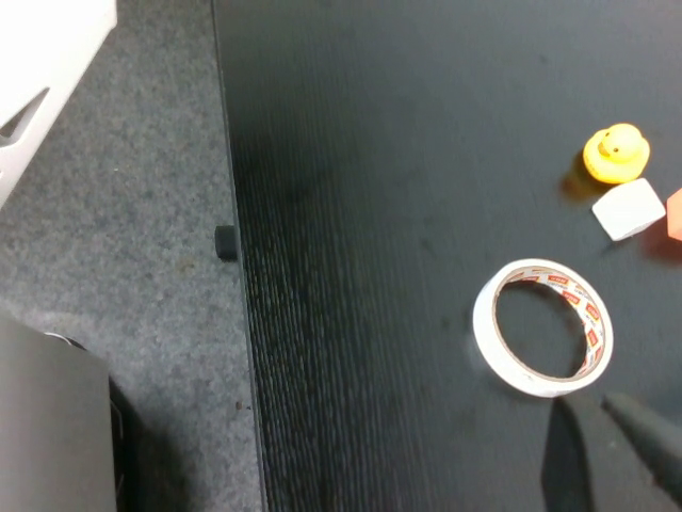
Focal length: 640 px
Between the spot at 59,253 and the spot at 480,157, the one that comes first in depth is the spot at 480,157.
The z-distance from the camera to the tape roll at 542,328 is 0.449 meters.
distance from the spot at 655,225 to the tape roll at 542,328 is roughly 0.137 meters
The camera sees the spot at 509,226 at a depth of 0.467 meters.
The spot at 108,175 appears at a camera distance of 1.153 meters.
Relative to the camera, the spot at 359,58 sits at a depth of 0.487 meters.
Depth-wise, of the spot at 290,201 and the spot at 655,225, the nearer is the spot at 290,201.
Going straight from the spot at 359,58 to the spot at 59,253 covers 0.776 meters.
